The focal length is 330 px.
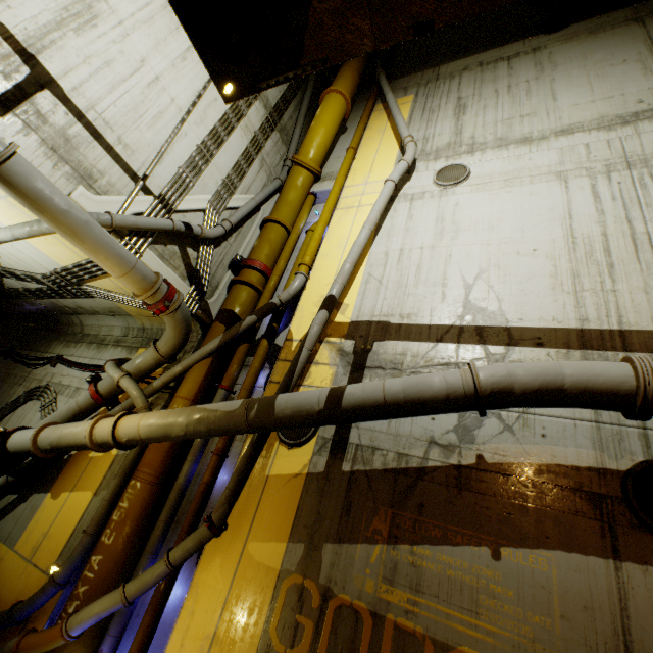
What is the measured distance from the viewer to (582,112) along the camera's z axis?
729cm

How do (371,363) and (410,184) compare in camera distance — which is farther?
(410,184)

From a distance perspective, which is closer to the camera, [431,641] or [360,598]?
[431,641]

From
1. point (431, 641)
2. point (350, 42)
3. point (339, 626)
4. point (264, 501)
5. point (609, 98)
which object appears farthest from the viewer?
point (609, 98)

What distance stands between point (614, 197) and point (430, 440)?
5.44 meters

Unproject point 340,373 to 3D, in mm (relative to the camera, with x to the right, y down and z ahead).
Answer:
(245, 844, 5809)

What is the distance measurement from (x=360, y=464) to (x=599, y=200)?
6.23 m

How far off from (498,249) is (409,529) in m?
4.92

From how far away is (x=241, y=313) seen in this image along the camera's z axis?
764 cm

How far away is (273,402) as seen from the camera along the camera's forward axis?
4.50 metres

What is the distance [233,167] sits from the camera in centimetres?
830

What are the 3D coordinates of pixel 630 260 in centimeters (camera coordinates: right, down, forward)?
(469, -102, 505)

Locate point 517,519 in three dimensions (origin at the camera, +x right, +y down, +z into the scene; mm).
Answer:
(2242, 2266, 3826)

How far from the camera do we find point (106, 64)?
18.6 feet

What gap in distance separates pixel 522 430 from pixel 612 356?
160cm

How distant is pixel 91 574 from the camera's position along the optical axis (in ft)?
16.8

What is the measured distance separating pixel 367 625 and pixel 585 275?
577 cm

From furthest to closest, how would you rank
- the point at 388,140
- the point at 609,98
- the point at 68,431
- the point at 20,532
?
the point at 388,140
the point at 609,98
the point at 20,532
the point at 68,431

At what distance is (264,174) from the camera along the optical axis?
9672 mm

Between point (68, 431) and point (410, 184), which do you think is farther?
point (410, 184)

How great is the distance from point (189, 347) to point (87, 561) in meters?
4.25

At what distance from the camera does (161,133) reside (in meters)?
6.66

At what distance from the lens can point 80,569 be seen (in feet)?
18.5
